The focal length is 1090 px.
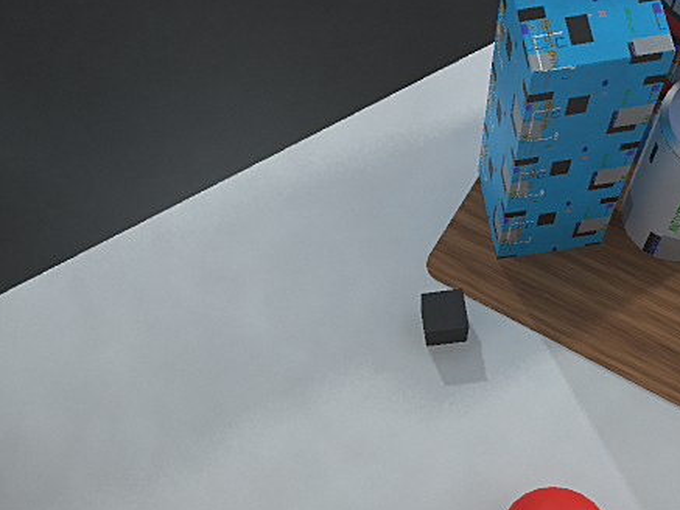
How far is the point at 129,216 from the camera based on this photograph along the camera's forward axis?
1.653m

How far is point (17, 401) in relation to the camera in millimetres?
687

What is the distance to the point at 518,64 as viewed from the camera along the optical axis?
0.545m

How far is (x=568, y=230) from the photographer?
68.3 cm

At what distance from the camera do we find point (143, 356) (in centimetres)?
69.5

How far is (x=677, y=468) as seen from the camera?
0.647 meters

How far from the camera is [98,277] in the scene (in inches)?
28.37

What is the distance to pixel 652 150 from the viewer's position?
626mm
